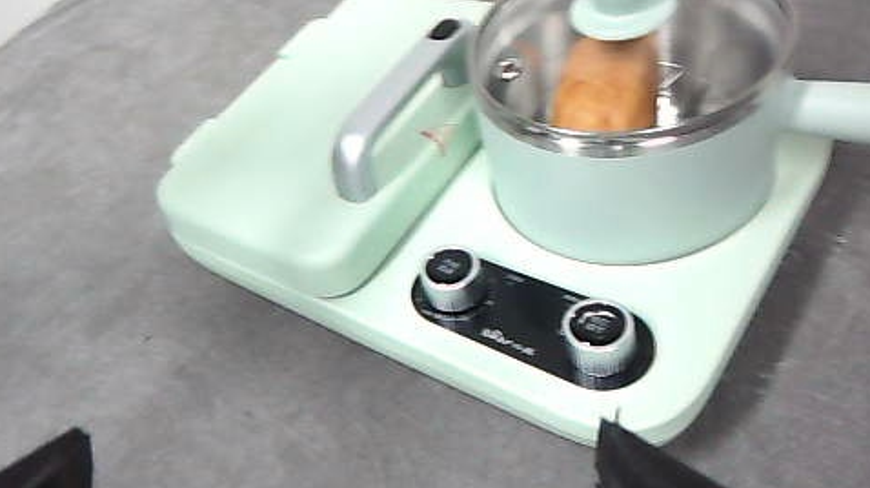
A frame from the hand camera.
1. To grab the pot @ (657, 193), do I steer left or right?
right
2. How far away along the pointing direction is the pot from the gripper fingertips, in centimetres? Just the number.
27.4
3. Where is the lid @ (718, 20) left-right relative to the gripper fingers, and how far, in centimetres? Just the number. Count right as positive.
+19.4
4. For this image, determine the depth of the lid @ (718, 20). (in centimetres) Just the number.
42.8
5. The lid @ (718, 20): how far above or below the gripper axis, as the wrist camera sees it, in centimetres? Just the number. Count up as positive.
+3.1
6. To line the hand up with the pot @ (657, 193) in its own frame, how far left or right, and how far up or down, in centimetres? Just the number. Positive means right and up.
[+15.1, -4.3]
